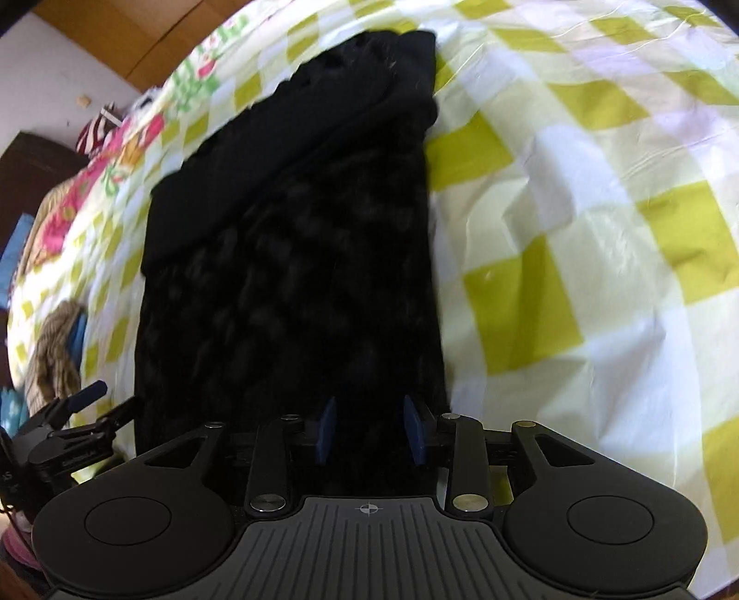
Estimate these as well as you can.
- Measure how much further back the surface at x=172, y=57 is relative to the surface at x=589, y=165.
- about 133.5 centimeters
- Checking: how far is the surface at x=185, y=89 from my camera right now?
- about 63.8 centimeters
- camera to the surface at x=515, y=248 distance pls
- about 15.5 centimeters
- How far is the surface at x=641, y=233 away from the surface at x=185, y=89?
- about 96.2 centimeters
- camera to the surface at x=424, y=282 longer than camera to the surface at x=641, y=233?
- yes
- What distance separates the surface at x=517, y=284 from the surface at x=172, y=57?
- about 254.6 centimeters
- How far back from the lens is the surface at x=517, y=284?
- about 14.9 centimeters
